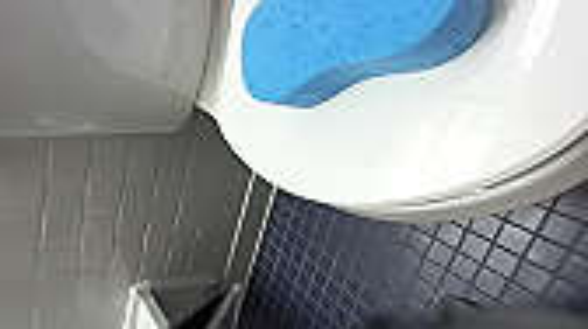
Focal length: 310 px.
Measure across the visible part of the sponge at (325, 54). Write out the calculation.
Physical span ≈ 20.8 cm
Edges: (243, 54), (456, 54)
Apparent span = 456 - 243 = 213 px
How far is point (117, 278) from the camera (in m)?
0.848
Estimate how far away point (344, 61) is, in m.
0.265
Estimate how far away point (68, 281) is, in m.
0.762
